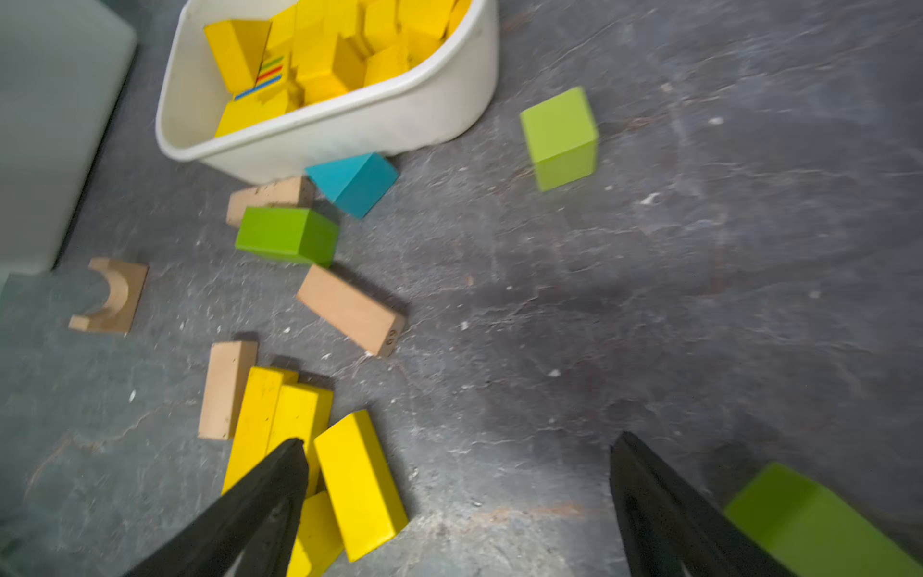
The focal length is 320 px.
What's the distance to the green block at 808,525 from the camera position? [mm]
101
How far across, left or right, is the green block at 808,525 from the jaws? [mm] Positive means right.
110
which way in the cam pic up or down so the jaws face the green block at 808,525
down
